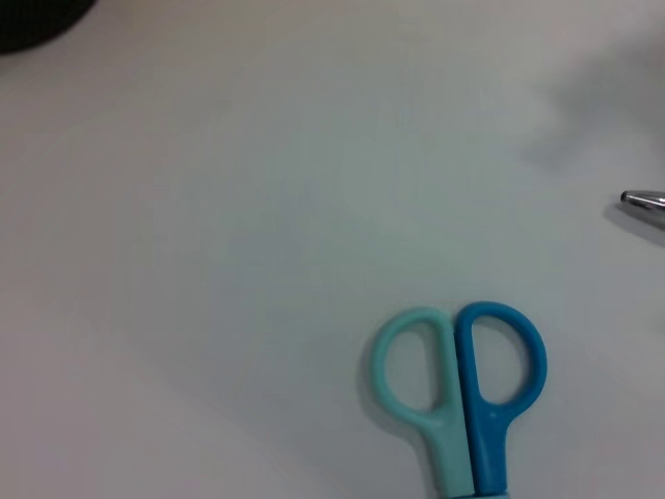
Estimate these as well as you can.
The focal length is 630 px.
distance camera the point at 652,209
around 20.0 centimeters
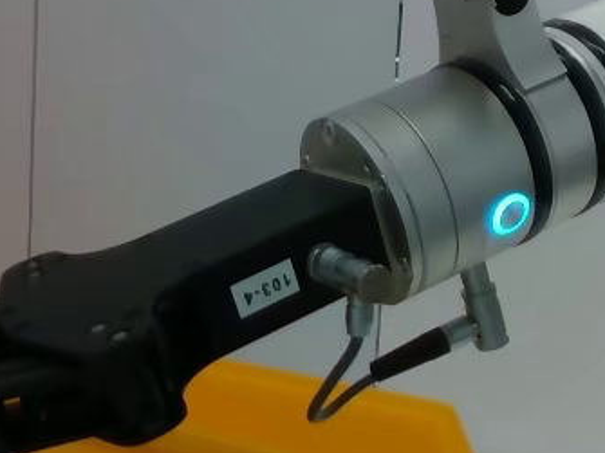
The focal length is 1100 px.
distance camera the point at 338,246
around 30.2 centimeters
